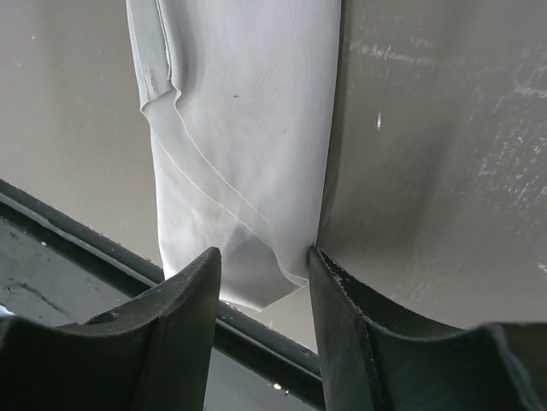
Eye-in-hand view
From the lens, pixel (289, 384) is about 20 cm away.
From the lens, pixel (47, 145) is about 20 cm away.
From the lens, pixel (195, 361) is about 10 cm away.
